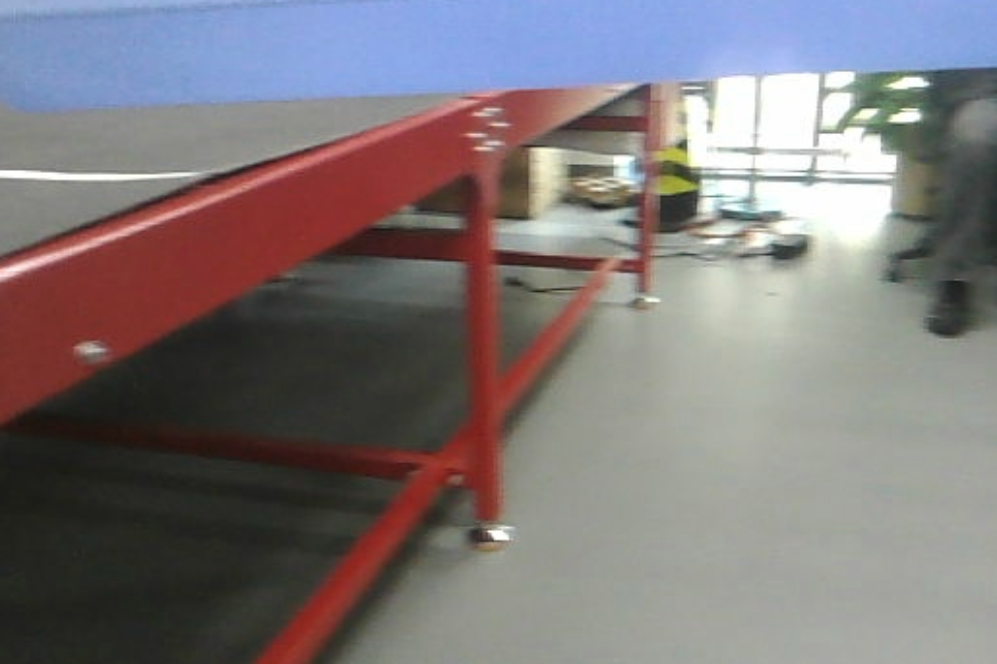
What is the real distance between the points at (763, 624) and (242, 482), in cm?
115.7
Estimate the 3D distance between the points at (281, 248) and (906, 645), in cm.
109.5
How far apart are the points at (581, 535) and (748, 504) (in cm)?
34.1
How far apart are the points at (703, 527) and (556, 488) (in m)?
0.315
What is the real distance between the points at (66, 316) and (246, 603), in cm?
103.9
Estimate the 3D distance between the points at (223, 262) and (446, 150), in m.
0.465
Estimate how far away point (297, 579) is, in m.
1.679
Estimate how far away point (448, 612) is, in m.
1.566
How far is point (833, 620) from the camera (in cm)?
152.4
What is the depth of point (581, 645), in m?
1.495
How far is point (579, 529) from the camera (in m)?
1.822
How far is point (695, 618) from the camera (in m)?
1.539
